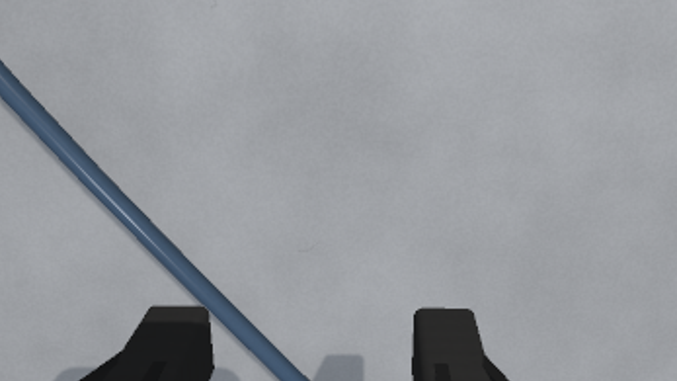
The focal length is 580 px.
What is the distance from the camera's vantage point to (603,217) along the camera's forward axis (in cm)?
13.7

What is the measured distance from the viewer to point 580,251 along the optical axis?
141mm

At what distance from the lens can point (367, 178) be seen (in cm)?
13.7

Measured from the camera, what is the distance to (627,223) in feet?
0.45

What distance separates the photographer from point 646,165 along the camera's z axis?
0.431 feet

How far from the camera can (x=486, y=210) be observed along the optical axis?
0.453ft

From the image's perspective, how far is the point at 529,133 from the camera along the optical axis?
0.428 ft

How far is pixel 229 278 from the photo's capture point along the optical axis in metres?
0.15

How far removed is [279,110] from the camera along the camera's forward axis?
13.2 centimetres
